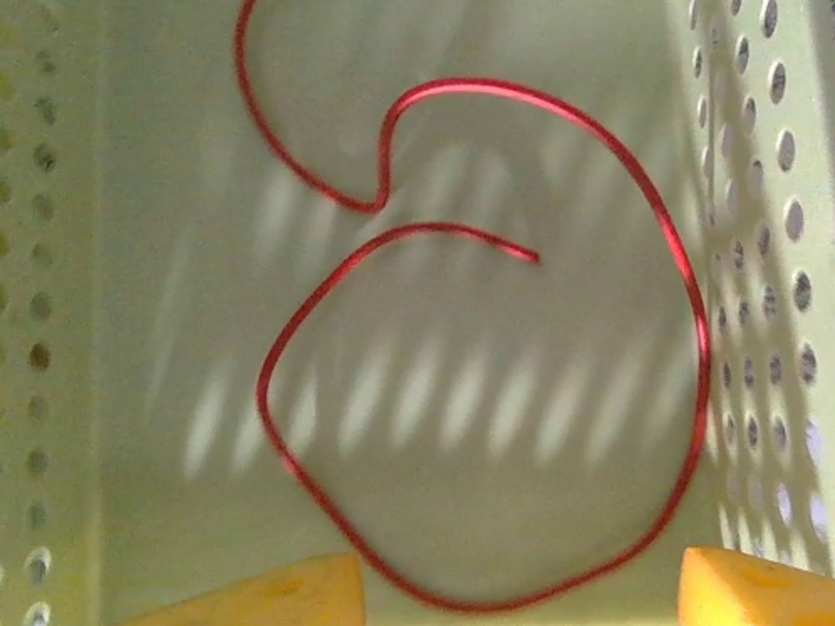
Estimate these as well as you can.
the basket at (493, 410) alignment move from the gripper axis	0.7cm to the left / 3.3cm down
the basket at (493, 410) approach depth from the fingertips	10.2cm
